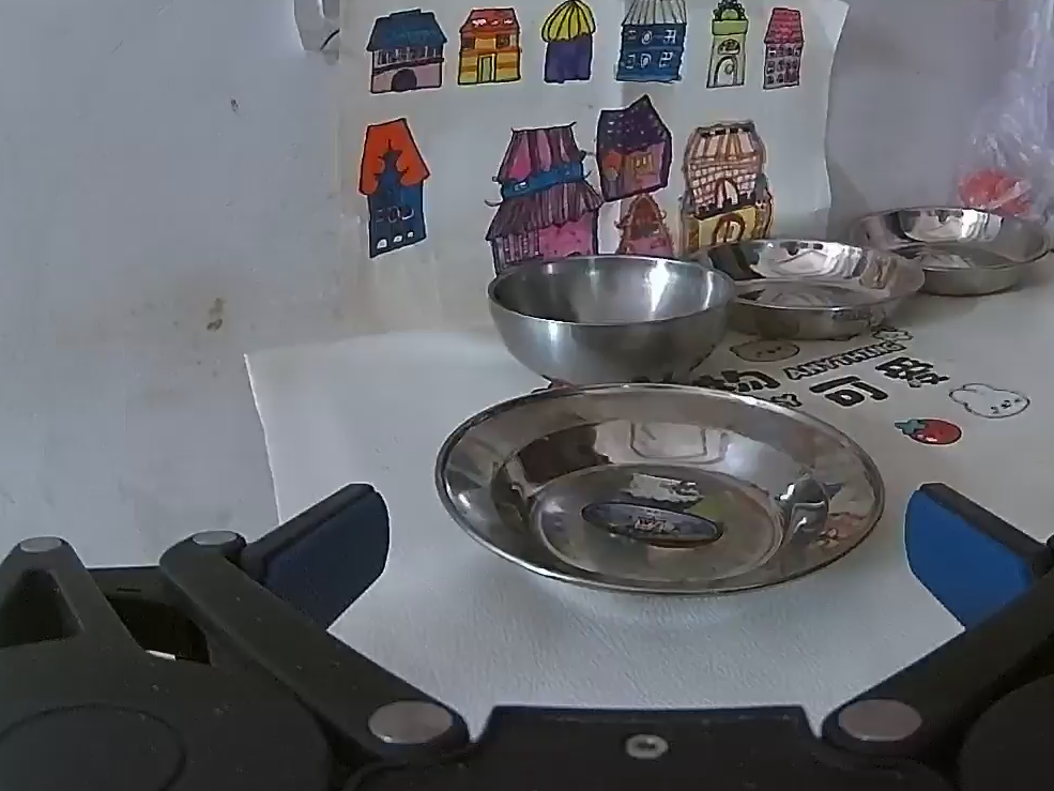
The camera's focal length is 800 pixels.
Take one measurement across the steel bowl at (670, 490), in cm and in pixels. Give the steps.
Real span ≈ 15.3 cm
Opposite edges: (436, 483), (882, 495)
Span in pixels = sqrt((882 - 436)^2 + (495 - 483)^2) = 446 px
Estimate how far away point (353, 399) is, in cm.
39.6
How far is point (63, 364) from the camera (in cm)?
39.0
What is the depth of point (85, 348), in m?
0.396
